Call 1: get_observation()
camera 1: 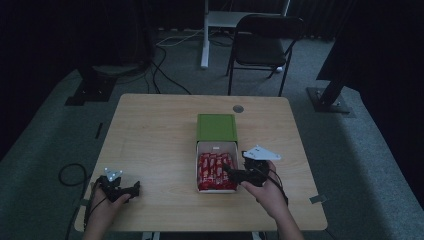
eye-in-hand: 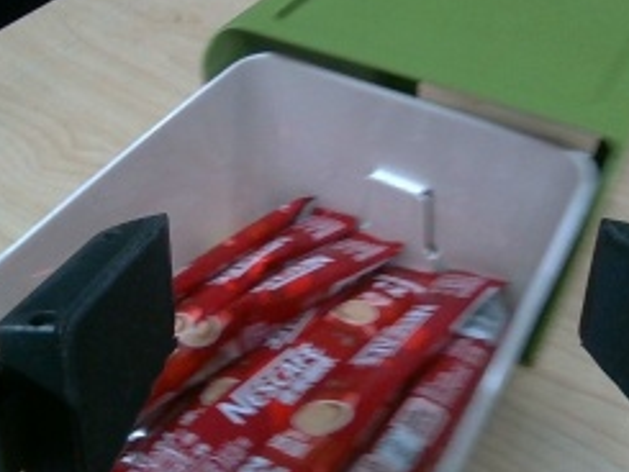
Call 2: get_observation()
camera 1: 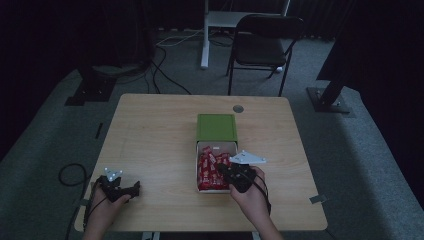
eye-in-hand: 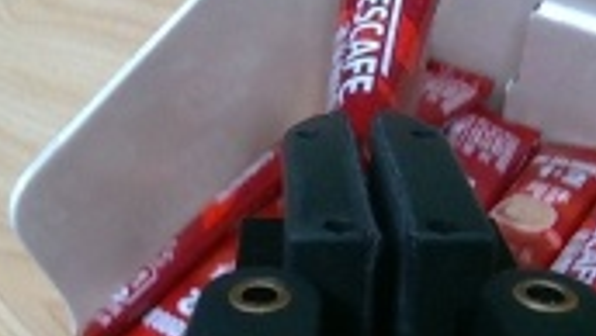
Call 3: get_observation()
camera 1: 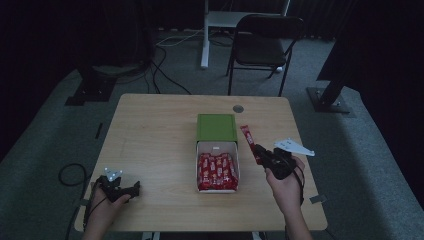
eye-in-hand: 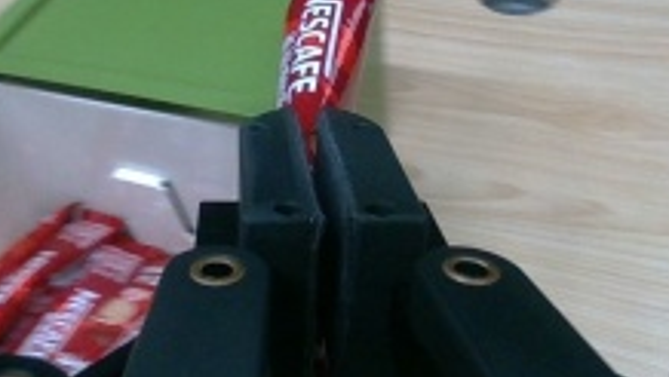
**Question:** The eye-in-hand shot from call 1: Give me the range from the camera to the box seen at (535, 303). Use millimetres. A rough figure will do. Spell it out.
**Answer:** one hundred thirty millimetres

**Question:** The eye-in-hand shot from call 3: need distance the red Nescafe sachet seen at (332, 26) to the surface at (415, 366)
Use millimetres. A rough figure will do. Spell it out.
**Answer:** eighty-six millimetres

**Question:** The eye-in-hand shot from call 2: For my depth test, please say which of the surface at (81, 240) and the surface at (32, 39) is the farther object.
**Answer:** the surface at (32, 39)

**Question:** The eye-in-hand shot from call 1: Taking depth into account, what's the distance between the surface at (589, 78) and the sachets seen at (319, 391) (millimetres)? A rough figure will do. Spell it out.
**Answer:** one hundred twenty-three millimetres

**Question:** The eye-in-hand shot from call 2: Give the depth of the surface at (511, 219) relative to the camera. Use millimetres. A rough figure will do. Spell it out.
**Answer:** one hundred eighty-eight millimetres

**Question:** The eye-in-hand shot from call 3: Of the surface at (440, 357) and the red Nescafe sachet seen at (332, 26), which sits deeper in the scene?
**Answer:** the red Nescafe sachet seen at (332, 26)

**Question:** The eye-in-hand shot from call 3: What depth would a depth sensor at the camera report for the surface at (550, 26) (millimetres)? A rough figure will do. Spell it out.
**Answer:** four hundred nineteen millimetres

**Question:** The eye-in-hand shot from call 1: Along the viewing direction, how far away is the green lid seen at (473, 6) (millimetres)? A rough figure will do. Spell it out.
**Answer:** one hundred ninety-nine millimetres

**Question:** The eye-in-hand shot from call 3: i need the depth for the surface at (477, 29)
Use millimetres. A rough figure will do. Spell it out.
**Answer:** four hundred twenty-four millimetres

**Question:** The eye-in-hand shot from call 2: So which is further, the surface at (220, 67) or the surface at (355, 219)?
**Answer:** the surface at (220, 67)

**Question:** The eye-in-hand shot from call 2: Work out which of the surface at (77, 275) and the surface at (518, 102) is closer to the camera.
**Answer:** the surface at (77, 275)

